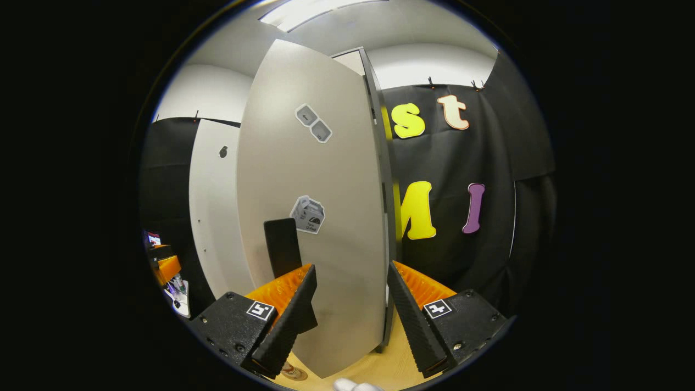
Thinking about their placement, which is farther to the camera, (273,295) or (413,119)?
(413,119)

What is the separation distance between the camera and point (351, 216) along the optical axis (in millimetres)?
273

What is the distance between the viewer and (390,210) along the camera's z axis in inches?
12.03

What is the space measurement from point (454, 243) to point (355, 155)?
0.776 m

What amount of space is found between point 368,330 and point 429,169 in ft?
2.625

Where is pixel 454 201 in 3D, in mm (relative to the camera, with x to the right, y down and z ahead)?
(540, 24, 707)

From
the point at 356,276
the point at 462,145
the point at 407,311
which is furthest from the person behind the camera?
the point at 462,145

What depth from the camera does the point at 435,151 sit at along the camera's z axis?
2.416ft

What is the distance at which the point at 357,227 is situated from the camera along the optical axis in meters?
0.277

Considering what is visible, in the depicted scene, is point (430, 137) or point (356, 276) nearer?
point (356, 276)

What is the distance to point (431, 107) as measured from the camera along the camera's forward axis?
72.7 cm

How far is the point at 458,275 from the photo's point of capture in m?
0.677

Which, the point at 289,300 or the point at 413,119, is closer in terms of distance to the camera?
the point at 289,300

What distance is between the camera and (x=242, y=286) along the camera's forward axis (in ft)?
1.347

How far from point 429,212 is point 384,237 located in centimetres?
56.4

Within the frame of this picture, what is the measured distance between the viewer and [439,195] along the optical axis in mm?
735

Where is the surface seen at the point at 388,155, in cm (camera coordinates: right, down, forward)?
(7.9, -8.8, 30.7)

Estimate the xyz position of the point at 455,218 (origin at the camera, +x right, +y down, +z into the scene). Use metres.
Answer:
(0.553, 0.119, 0.704)

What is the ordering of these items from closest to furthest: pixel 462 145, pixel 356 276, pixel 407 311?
pixel 407 311
pixel 356 276
pixel 462 145

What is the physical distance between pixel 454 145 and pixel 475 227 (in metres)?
0.504

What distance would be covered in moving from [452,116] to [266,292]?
42.68 inches

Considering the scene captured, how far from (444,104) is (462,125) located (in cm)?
18.9

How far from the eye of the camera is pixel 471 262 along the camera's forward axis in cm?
65.1
